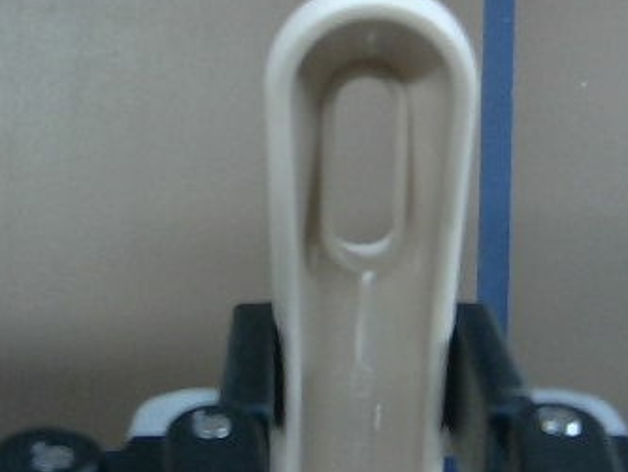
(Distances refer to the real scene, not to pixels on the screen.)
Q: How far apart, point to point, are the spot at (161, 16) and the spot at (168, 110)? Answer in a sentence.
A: I'd say 29mm.
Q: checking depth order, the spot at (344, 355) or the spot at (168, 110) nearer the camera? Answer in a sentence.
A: The spot at (344, 355) sits closer.
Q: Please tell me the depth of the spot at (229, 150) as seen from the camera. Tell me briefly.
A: Somewhere near 262mm.
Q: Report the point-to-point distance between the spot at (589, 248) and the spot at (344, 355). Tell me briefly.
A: Estimated: 129mm.
